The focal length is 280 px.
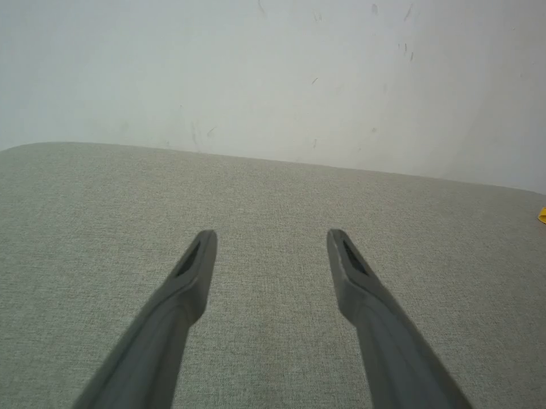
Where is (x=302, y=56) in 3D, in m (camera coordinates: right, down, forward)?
(0.057, -0.287, 0.533)

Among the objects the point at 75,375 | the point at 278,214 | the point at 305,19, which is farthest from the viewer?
the point at 305,19

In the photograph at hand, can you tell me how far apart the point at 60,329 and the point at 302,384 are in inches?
6.80

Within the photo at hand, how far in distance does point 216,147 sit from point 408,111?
43.4 centimetres

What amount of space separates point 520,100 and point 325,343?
28.43 inches

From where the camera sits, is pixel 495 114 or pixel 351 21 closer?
pixel 351 21

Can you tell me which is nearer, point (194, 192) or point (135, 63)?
point (194, 192)

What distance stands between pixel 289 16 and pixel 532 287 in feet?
1.765

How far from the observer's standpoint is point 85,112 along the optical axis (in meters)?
0.592

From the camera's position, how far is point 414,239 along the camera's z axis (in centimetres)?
31.7

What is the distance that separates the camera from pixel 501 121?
2.020ft

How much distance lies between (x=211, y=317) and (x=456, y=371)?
0.191 meters

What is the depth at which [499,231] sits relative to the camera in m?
0.353

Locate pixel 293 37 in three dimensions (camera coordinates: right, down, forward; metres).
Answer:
(0.037, -0.314, 0.515)

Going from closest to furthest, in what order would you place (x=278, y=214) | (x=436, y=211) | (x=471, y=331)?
(x=471, y=331), (x=278, y=214), (x=436, y=211)

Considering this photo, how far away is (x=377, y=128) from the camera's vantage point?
24.44 inches

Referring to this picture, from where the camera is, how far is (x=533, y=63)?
54.3 centimetres

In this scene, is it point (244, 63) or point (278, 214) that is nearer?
point (278, 214)

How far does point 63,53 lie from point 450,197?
2.406ft

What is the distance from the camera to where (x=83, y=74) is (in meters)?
0.546

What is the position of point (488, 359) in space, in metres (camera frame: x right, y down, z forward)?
(0.172, 0.124, 0.216)

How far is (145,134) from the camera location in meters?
0.624

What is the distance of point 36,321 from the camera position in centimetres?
20.2
